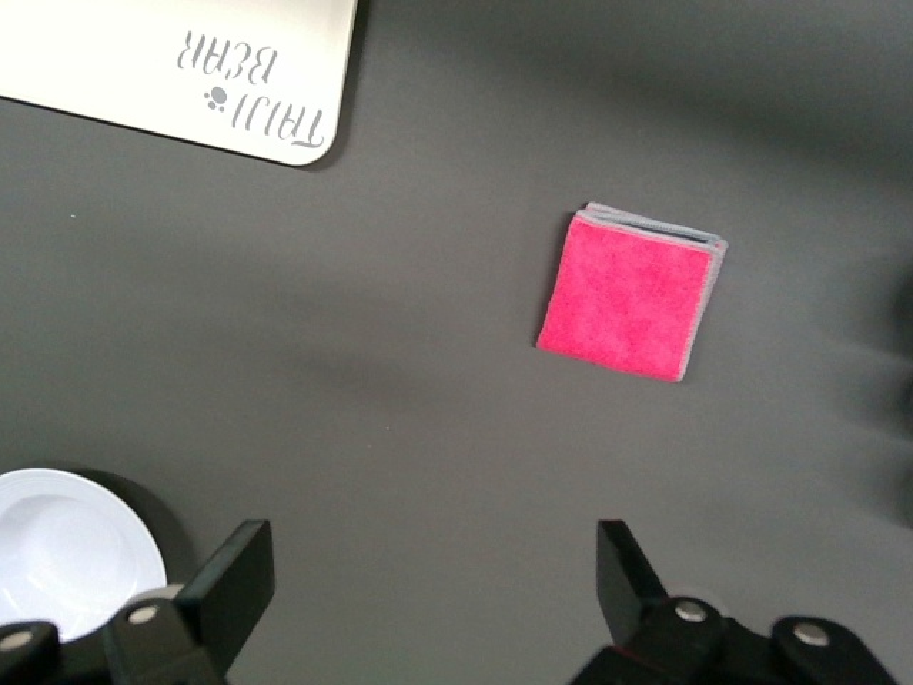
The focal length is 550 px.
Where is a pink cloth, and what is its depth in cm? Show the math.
Pixel: (631, 298)
Opposite edges: (610, 369), (652, 221)
Size in pixels = sqrt((652 - 610)^2 + (369 - 221)^2) = 154 px
Physical size: about 12.2 cm
Distance from the camera = focal length * physical size / size in pixels = 550 * 12.2 / 154 = 43.6 cm
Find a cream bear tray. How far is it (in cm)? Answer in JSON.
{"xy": [214, 72], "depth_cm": 44.7}
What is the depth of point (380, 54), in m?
0.432
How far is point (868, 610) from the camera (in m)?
0.492
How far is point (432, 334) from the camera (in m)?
0.478
